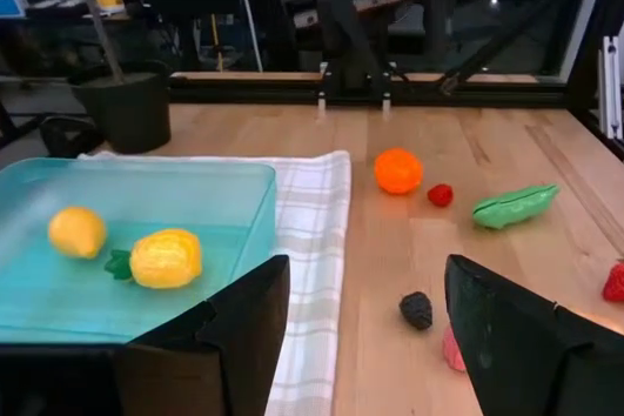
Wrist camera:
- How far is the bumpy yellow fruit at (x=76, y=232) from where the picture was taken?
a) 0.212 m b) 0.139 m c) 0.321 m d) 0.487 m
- c
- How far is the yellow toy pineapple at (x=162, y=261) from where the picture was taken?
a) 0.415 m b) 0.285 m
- b
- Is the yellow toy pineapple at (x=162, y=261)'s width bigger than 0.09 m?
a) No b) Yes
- a
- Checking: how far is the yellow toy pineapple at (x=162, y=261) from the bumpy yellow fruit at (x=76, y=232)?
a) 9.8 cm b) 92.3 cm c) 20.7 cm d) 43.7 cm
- a
